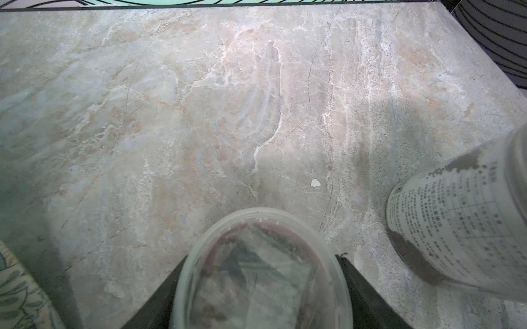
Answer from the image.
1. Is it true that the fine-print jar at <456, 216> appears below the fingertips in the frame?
No.
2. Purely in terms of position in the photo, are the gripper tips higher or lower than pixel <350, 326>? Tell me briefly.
In the photo, the gripper tips appear higher than pixel <350, 326>.
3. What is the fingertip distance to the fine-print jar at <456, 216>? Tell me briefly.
11.0 centimetres.
